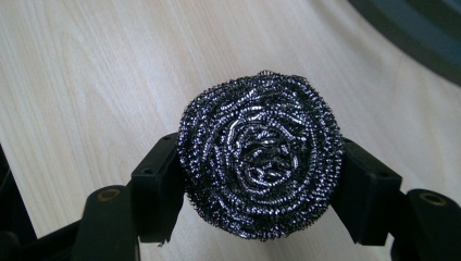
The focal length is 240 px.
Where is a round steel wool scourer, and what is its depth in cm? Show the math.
Location: (260, 140)
Edges: (238, 78), (284, 235)
Apparent size = sqrt((284 - 238)^2 + (235 - 78)^2) = 164 px
Real size ≈ 4.7 cm
Distance = focal length * real size / apparent size = 240 * 4.7 / 164 = 6.9 cm
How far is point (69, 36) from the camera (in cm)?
15.5
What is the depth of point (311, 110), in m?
0.06
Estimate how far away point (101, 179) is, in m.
0.15
